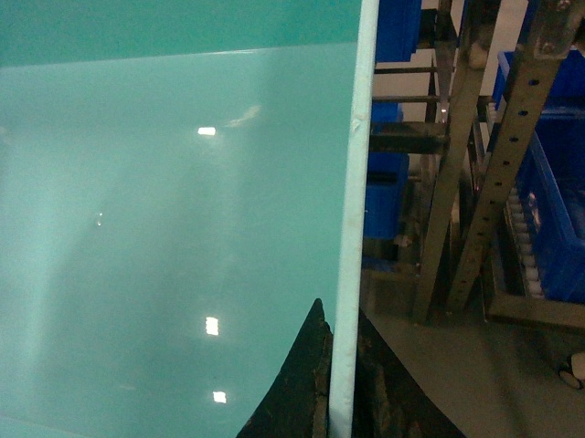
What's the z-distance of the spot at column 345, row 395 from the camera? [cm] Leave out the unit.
6.9

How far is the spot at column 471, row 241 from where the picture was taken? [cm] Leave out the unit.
83.4

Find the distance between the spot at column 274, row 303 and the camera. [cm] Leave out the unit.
17.3

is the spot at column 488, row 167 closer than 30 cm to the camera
No.

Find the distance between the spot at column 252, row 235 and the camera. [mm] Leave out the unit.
183

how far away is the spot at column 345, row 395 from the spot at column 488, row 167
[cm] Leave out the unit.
69.8

